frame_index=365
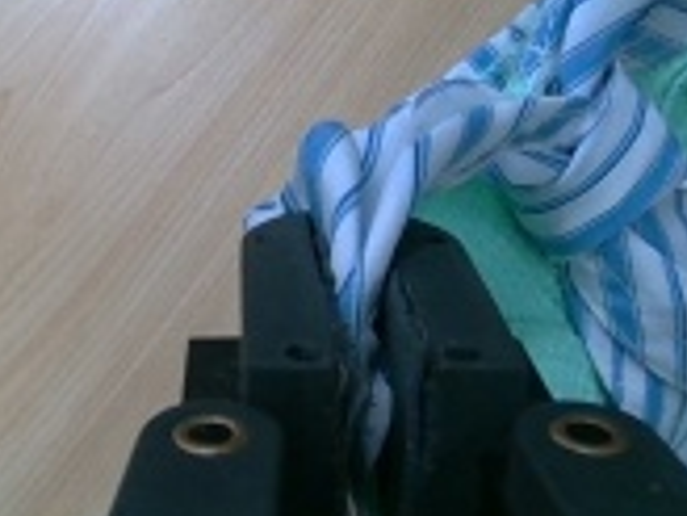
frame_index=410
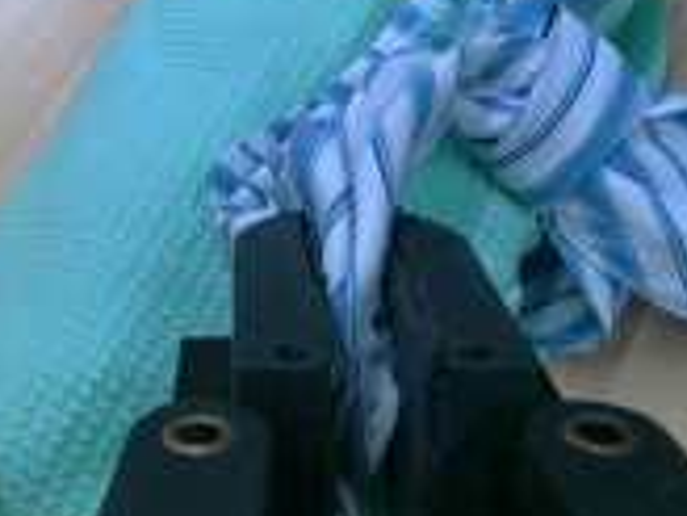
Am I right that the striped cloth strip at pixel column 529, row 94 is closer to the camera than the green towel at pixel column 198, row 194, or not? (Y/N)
Y
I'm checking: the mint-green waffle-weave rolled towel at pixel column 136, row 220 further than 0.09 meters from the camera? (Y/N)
Y
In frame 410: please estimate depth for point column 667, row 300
0.129 meters
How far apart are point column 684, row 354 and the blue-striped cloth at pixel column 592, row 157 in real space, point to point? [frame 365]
0.033 meters
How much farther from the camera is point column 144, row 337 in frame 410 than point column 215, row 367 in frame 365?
0.049 meters
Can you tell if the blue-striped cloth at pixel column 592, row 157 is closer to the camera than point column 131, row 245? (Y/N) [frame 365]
Y
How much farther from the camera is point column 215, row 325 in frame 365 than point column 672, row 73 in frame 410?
0.034 meters
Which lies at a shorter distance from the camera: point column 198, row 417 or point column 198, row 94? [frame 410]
point column 198, row 417
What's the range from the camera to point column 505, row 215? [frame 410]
0.119 meters
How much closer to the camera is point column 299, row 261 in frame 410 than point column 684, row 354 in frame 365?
0.029 meters
